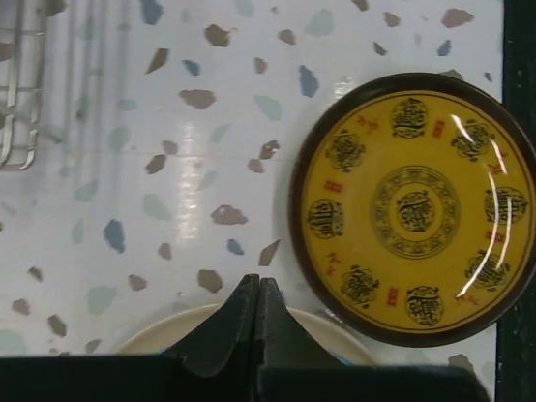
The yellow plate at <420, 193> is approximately 149 mm in width.
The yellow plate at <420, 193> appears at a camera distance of 220 mm.
